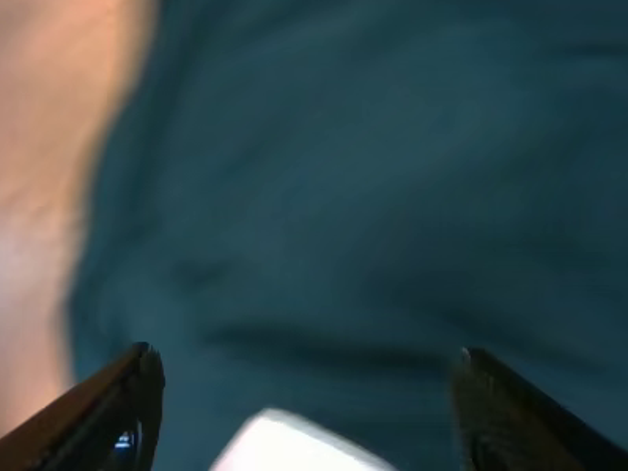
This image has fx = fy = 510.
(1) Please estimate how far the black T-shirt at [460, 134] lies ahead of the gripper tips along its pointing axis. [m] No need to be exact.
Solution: Estimated 0.16 m.
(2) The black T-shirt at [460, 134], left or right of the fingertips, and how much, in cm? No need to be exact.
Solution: 7 cm right to line up with the black T-shirt at [460, 134].
